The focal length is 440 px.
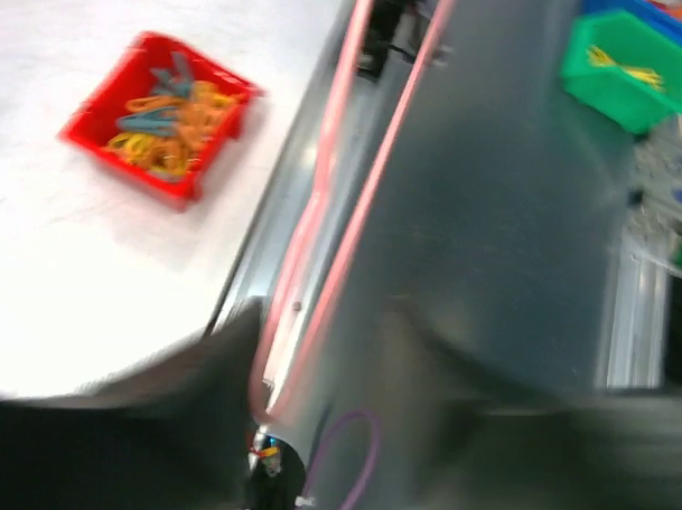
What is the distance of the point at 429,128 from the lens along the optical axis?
59.5 cm

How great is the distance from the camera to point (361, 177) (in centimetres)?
55.0

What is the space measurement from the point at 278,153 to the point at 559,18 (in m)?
0.546

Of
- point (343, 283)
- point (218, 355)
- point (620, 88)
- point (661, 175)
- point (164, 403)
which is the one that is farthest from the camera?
point (661, 175)

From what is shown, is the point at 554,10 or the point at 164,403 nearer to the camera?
the point at 164,403

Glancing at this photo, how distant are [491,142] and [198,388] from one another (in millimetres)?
601

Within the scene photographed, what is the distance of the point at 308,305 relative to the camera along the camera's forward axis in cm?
49.6

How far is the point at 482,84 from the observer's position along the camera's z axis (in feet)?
2.094

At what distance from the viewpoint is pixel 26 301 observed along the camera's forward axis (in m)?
0.421

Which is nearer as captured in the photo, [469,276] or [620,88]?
[469,276]

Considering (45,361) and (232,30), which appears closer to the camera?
(45,361)

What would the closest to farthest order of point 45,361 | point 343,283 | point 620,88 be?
1. point 45,361
2. point 343,283
3. point 620,88

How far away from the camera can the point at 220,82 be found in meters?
0.490

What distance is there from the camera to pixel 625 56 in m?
0.690

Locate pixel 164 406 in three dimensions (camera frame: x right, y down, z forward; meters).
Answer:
(-0.034, 0.029, 0.085)

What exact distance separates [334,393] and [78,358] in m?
0.257

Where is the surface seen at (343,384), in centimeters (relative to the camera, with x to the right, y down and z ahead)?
(0.3, 14.3, 48.6)

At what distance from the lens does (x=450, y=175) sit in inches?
23.11

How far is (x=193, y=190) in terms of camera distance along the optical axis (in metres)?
0.456

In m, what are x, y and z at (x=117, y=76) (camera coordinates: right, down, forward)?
(-0.213, -0.170, 0.416)

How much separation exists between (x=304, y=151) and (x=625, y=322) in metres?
0.505

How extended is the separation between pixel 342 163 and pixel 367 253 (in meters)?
0.117

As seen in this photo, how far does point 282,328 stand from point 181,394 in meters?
0.392
